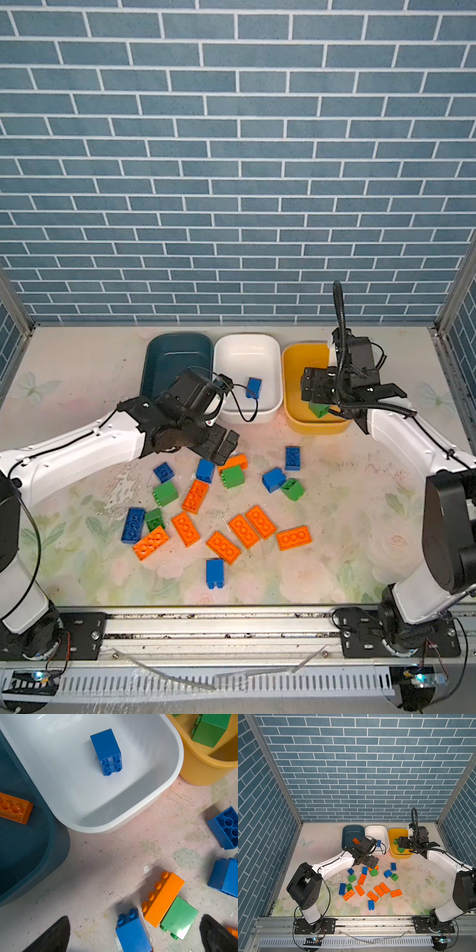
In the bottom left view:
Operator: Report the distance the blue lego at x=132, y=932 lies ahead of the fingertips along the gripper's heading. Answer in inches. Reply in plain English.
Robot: Approximately 1.4 inches.
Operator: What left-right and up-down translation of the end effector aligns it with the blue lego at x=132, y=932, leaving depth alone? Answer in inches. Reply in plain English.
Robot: 0.0 inches left and 2.9 inches down, roughly.
